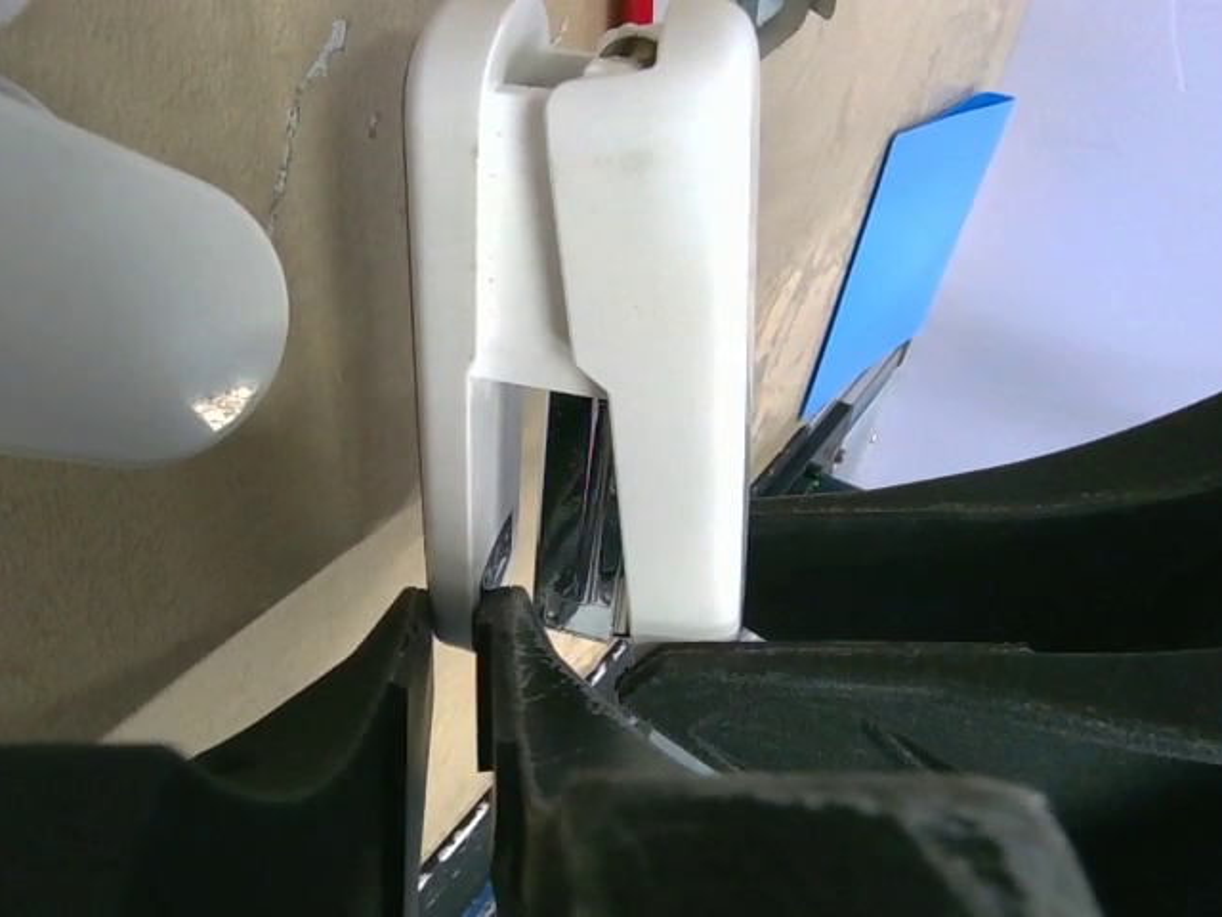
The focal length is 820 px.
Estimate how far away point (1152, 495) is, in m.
0.129
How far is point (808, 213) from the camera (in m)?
0.326
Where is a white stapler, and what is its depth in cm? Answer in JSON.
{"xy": [581, 153], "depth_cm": 8.5}
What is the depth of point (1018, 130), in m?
0.592
